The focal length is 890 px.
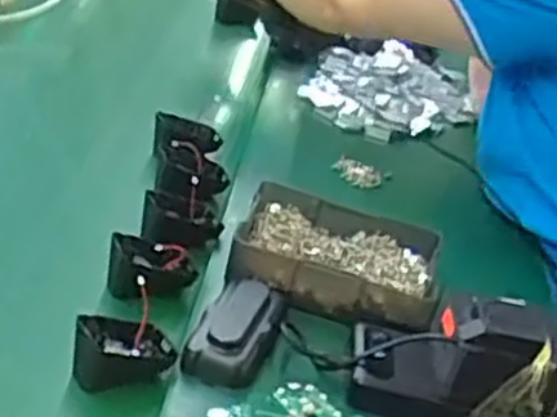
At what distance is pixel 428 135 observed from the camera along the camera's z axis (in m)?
1.072

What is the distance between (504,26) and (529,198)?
0.165 meters

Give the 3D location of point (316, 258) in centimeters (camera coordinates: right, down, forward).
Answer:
(3.1, 4.2, 75.3)

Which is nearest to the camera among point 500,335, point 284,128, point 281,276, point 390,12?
point 500,335

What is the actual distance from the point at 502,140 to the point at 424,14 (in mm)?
163

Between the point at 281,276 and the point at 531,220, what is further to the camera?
the point at 531,220

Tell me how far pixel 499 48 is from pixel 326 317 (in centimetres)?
33.5

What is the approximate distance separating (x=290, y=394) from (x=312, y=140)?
1.658ft

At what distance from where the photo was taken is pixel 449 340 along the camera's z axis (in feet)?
1.955

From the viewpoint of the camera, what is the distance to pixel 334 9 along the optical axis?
38.55 inches

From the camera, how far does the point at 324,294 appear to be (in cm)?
69.3

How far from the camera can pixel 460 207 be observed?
0.961 meters

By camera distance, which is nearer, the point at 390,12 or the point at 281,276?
the point at 281,276

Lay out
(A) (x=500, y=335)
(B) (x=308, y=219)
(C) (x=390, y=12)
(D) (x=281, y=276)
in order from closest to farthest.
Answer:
(A) (x=500, y=335)
(D) (x=281, y=276)
(B) (x=308, y=219)
(C) (x=390, y=12)

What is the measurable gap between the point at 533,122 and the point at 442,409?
1.224ft

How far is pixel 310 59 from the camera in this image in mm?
1254

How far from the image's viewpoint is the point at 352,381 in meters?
0.615

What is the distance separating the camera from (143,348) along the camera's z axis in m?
0.616

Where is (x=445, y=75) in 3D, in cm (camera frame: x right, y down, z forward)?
(22.3, -18.0, 123.7)

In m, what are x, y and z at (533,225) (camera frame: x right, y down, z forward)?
(0.240, 0.017, 0.876)

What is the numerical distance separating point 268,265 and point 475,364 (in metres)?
0.176

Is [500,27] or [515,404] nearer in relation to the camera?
[515,404]

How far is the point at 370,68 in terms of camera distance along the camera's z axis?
3.784 ft
